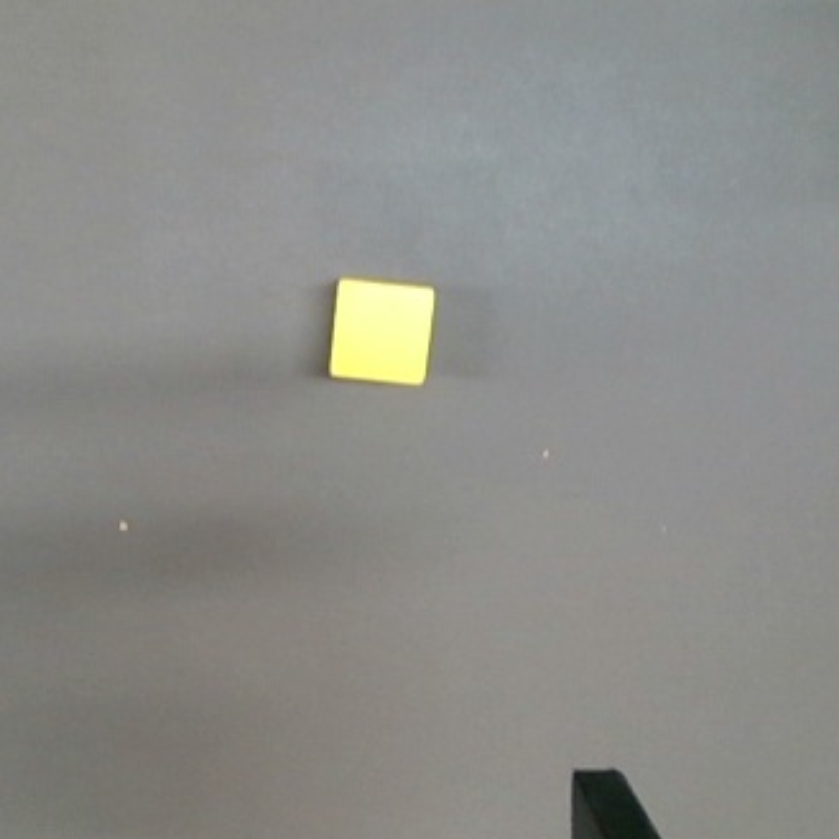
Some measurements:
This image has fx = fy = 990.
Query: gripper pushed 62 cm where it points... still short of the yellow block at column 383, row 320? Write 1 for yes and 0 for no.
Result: 0
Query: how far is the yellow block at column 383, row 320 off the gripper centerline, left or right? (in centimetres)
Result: right: 3.2
